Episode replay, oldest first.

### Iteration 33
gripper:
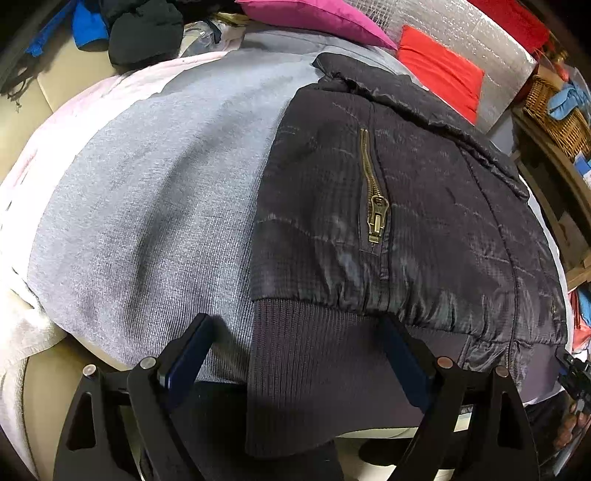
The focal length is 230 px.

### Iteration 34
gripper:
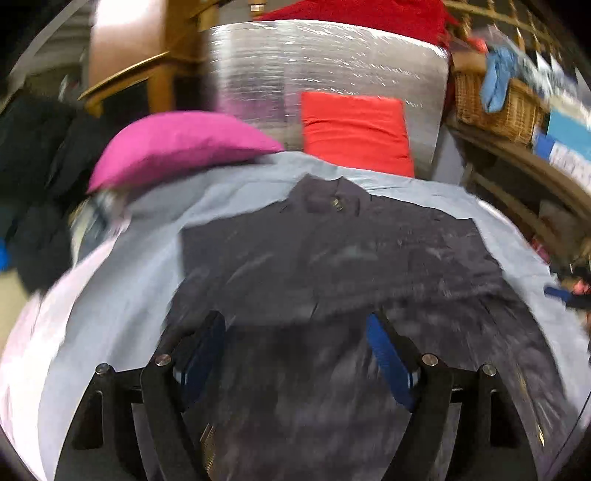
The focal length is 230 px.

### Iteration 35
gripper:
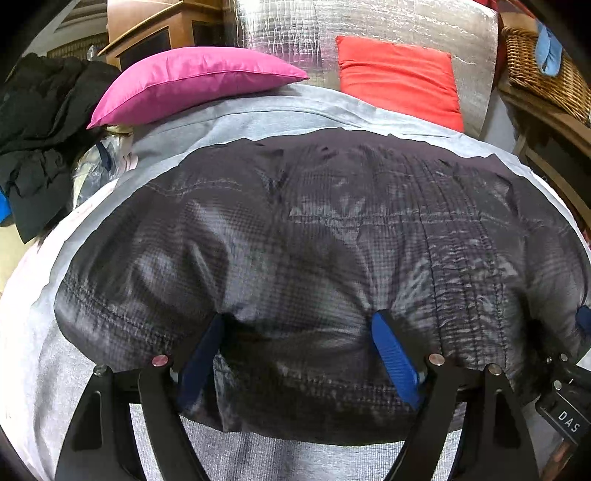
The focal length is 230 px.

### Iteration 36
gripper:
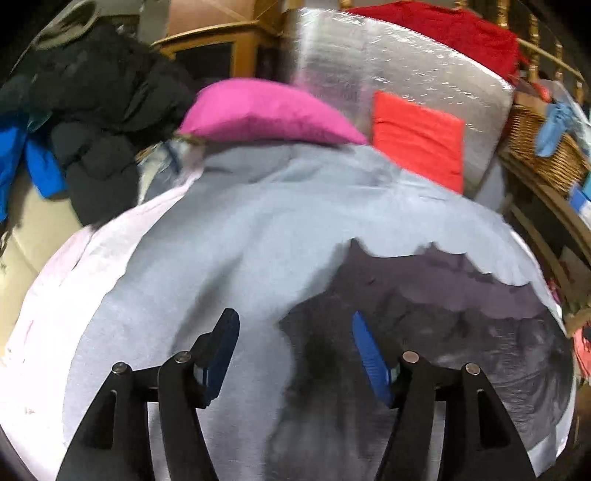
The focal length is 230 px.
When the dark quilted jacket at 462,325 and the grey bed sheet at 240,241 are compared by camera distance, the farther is the grey bed sheet.
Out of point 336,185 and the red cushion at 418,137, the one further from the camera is the red cushion at 418,137.
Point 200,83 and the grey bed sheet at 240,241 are 64.5cm apart.
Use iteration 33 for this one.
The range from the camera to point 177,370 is 6.8cm.
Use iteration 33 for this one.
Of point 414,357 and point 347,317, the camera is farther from point 347,317.
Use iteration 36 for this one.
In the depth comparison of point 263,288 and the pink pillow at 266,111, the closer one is point 263,288.
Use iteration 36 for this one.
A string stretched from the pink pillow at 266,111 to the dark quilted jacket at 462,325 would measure 47.0cm.
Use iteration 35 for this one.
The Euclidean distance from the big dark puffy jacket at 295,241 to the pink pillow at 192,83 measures 37.3cm.
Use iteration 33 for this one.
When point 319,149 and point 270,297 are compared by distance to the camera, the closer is point 270,297.
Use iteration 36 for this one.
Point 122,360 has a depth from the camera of 18.4cm.
